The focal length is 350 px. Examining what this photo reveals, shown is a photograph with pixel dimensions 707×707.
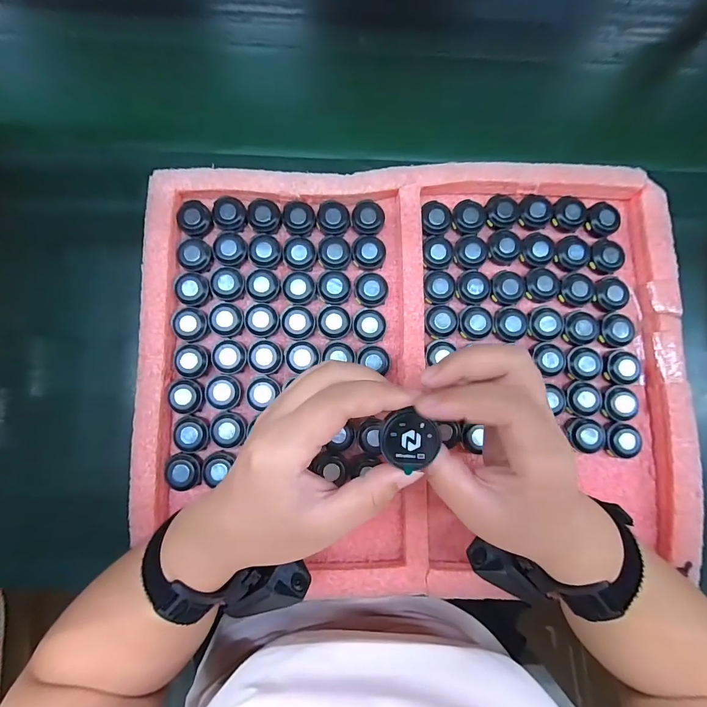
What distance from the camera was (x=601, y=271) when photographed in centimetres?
31.8

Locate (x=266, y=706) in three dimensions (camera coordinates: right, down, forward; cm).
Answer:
(-5.1, 20.5, 20.6)

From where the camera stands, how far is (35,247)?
389mm

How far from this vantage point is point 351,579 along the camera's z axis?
11.10 inches

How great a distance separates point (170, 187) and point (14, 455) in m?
0.319

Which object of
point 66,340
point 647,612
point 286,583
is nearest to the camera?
point 286,583

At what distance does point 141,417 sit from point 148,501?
0.067m

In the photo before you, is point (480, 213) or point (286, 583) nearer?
point (286, 583)

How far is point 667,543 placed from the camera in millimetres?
293

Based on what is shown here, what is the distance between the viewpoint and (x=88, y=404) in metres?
0.438

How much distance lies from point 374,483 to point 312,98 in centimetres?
119.9

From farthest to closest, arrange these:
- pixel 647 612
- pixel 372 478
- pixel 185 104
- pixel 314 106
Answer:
pixel 314 106, pixel 185 104, pixel 647 612, pixel 372 478

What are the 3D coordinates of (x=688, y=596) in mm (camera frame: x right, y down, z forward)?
(233, 170, 247)

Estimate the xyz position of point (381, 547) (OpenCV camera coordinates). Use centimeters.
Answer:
(2.4, 16.4, 30.1)

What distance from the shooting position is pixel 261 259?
0.308 metres

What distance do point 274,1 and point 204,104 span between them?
0.934ft

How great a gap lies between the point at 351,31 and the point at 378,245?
1.021 metres

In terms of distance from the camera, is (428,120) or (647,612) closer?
(647,612)

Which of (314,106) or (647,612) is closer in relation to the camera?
(647,612)

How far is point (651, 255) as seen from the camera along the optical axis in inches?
12.30

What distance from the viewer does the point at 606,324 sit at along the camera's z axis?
31.0 cm

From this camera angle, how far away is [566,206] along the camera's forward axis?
1.042ft

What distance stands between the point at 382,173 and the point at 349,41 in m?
0.971
